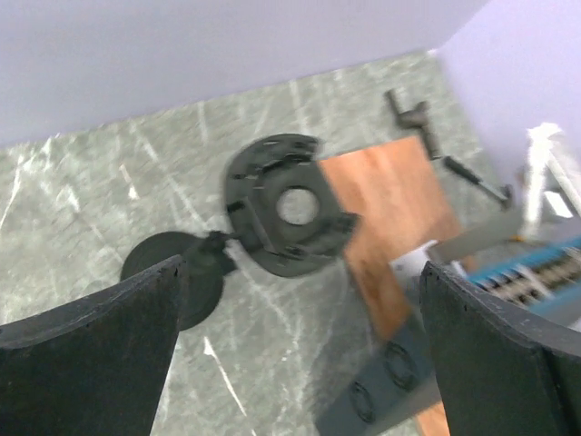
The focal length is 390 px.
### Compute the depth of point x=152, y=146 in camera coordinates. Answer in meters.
0.484m

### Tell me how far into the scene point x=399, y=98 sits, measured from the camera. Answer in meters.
0.673m

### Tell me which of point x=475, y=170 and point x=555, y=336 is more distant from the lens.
Point x=475, y=170

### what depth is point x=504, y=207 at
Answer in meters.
0.703m

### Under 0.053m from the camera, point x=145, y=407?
Nope

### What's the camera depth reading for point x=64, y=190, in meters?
0.434m

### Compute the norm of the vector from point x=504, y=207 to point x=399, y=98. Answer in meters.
0.283m

